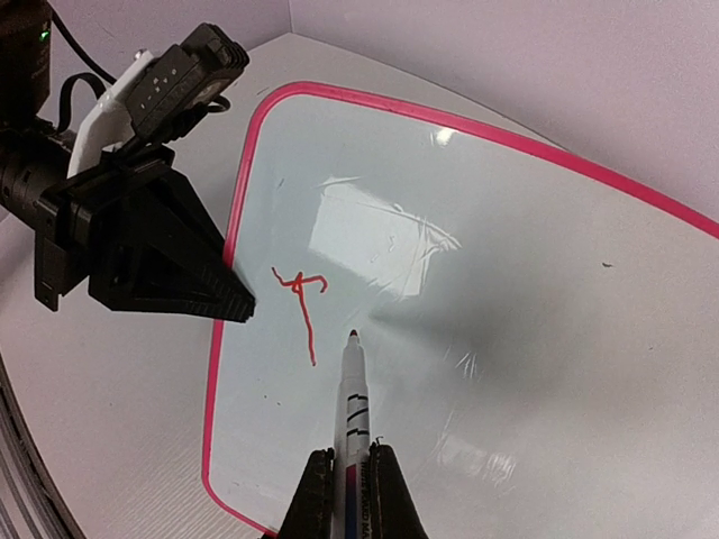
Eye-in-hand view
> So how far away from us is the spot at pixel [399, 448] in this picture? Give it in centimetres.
18.9 centimetres
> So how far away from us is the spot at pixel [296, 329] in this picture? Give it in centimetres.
19.3 centimetres
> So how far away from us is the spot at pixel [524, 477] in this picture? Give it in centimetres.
16.9 centimetres
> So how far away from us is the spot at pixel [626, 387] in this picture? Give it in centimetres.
14.7 centimetres
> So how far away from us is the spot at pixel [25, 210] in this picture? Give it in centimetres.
15.3 centimetres
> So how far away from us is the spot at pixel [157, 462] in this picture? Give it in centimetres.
27.4 centimetres
